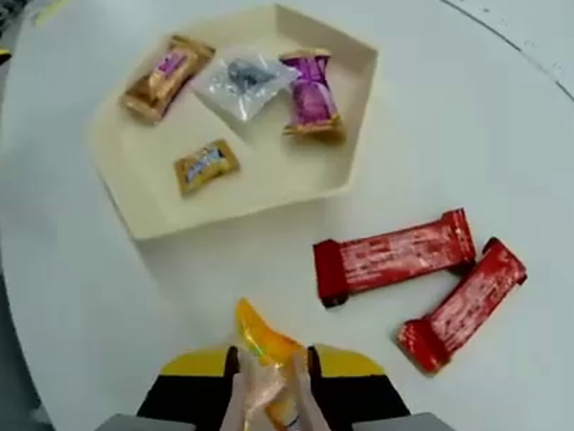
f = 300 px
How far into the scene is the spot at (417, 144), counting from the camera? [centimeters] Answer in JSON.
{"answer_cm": 18.9}

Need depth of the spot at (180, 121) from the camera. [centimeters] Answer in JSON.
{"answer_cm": 21.2}

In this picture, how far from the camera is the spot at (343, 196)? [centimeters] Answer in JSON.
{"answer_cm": 18.0}

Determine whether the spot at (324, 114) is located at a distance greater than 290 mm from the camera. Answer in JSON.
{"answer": false}

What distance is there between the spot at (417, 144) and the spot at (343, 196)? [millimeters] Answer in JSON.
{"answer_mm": 67}

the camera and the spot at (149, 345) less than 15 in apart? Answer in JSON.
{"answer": true}

